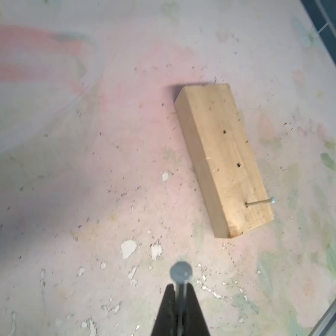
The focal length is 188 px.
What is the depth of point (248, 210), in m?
0.251
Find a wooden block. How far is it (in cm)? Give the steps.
Location: (224, 157)
Edges: (200, 84), (247, 231)
Span in the image = sqrt((247 - 200)^2 + (231 - 84)^2) = 154 px
True span: about 19.9 cm
Distance = focal length * true span / span in the image = 188 * 19.9 / 154 = 24.3 cm
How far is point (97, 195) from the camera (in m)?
0.228
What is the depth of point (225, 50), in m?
0.353
